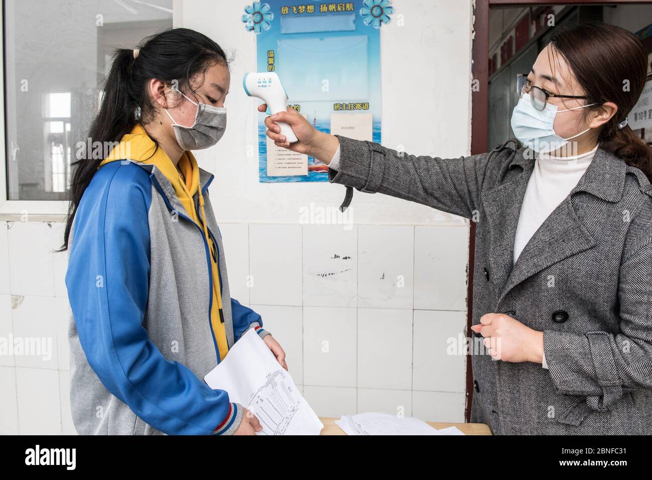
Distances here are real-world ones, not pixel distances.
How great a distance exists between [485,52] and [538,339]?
58.4 inches

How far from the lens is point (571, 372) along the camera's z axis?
3.22 feet

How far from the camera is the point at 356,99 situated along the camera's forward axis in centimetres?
210

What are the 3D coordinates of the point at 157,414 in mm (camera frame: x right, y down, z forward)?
(-335, 347, 916)

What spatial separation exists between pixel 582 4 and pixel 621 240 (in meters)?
1.56

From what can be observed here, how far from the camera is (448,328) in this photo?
2.12 meters

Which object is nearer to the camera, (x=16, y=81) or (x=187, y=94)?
(x=187, y=94)

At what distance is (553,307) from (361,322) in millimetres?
1176

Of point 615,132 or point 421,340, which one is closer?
point 615,132

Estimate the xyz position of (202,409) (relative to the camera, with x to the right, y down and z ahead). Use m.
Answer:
(-0.25, 0.35, 0.94)

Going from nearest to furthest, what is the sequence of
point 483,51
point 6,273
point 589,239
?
point 589,239 → point 483,51 → point 6,273

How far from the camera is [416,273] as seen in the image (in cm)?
212

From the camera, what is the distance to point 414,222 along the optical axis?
2.12 metres

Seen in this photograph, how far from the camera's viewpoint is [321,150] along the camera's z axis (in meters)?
1.29

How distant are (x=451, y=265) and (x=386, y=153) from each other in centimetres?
92

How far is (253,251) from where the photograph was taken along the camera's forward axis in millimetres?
2211

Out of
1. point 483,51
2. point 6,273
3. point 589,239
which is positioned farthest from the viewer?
point 6,273

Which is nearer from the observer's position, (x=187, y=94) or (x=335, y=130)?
(x=187, y=94)

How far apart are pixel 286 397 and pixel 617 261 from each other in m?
0.84

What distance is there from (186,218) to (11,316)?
6.47ft

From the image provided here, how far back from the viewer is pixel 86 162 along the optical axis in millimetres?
1116

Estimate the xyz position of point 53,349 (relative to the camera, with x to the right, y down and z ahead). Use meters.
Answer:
(-1.43, 0.57, 2.42)

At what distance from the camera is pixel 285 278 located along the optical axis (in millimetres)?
2205
